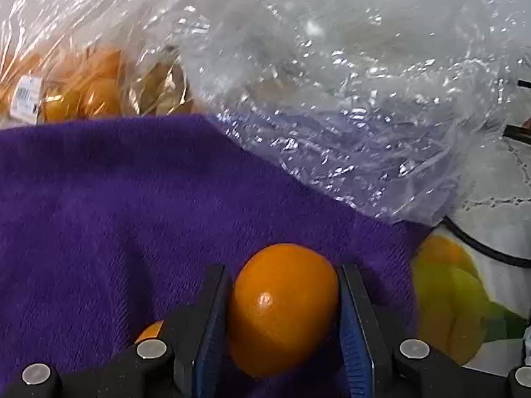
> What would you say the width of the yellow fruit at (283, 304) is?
about 29mm
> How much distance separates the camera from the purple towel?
about 185mm
